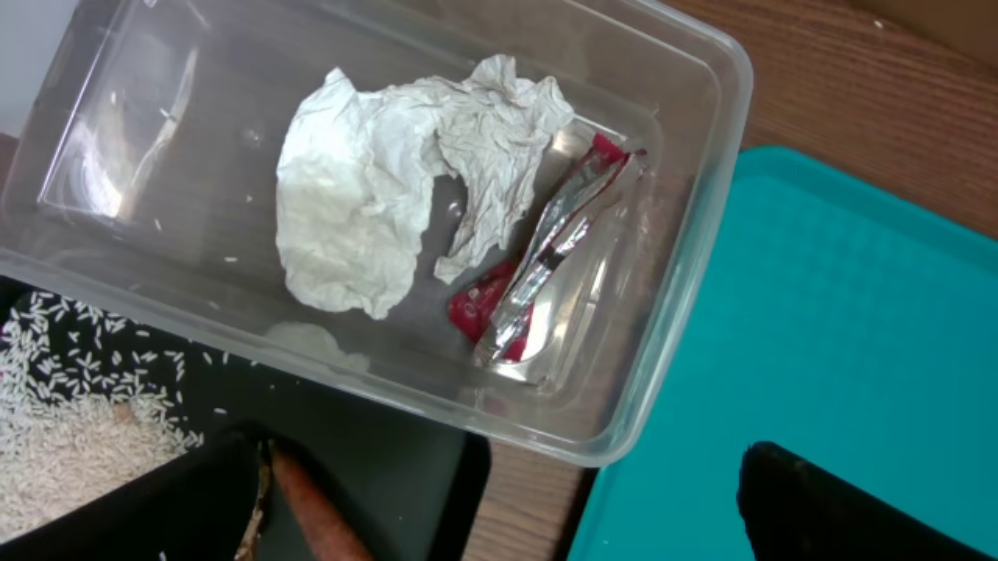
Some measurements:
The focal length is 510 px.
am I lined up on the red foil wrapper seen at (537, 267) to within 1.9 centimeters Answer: No.
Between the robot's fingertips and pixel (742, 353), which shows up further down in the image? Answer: The robot's fingertips.
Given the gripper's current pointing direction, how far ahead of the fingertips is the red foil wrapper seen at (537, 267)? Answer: 18 centimeters.
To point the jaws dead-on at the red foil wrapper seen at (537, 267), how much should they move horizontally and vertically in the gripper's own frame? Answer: 2 centimeters to the right / 4 centimeters down.
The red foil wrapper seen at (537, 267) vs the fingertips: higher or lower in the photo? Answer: Higher.
